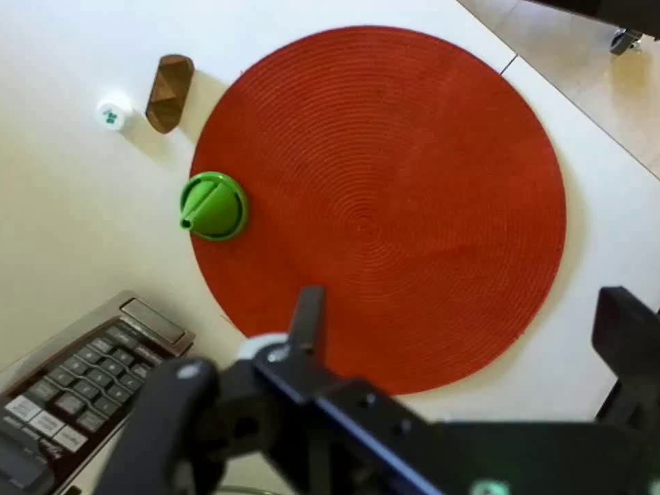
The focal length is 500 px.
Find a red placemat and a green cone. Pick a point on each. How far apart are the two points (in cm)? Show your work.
Red placemat: at (377, 139), depth ≈ 47.4 cm
Green cone: at (212, 198), depth ≈ 46.7 cm
Difference in the image plane ≈ 16.3 cm
Depth difference = 47.4 − 46.7 = 0.7 cm
Distance = √(difference in the image plane² + depth difference²) = √(16.3² + 0.7²) = 16.3 cm
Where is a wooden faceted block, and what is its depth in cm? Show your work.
Location: (175, 69)
Edges: (158, 130), (179, 55)
Span in pixels = √((179 − 158)² + (130 − 55)²) = 78 px
Real span ≈ 7.1 cm
Depth = focal length × real span / span in pixels = 500 × 7.1 / 78 = 45.5 cm
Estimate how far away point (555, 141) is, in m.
0.46
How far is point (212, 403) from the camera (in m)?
0.10
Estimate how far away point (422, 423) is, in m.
0.09
